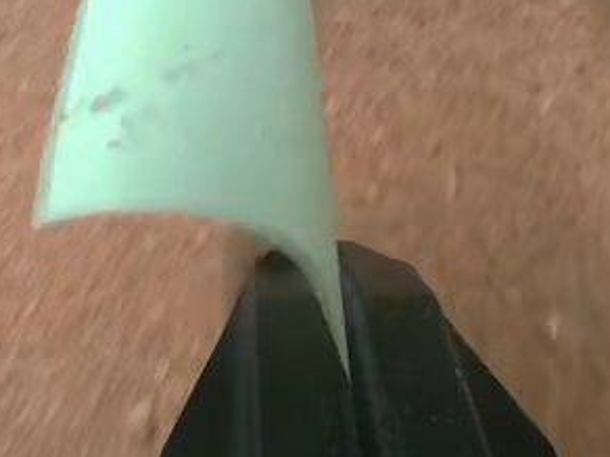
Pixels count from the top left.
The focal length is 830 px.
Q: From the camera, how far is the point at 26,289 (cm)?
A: 13.9 centimeters
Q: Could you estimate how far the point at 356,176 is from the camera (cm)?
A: 13.2 centimeters
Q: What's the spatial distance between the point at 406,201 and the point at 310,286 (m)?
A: 0.047 meters
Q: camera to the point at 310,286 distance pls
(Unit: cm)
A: 8.2 centimeters
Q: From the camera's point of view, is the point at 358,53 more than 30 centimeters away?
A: no
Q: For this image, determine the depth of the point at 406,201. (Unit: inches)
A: 5.0 inches
